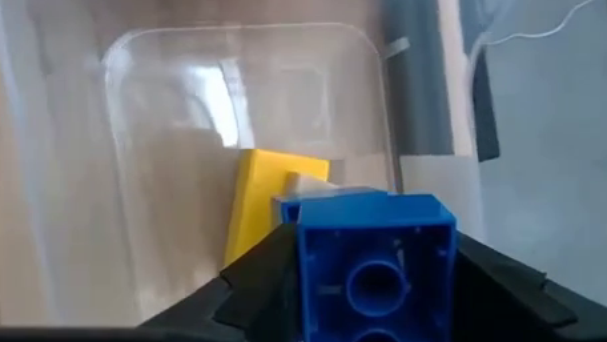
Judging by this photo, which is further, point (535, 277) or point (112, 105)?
point (112, 105)

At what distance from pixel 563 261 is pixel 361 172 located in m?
1.250

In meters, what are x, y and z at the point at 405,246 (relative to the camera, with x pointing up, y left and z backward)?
(-0.016, -0.021, -0.088)

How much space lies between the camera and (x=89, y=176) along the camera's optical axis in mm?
170

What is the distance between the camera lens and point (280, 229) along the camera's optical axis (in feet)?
0.332

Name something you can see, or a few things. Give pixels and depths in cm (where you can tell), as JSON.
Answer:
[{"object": "clear container", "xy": [204, 178]}, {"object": "blue block", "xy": [372, 285], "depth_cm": 9.1}, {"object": "yellow block", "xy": [268, 197]}]

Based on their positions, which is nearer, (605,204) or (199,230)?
(199,230)

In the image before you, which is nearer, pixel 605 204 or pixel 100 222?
pixel 100 222

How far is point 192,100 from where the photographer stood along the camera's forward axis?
18.0 centimetres

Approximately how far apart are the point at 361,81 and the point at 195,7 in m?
0.079

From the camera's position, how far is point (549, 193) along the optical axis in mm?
1174

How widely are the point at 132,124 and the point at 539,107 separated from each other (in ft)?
4.034

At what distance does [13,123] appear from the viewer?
0.534 feet

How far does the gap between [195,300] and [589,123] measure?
1.428 meters

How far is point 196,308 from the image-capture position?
66 millimetres

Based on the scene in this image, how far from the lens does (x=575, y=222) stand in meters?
1.202

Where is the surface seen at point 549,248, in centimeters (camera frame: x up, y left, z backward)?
(-21.7, -68.9, -117.7)

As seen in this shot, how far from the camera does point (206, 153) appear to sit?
0.598 ft
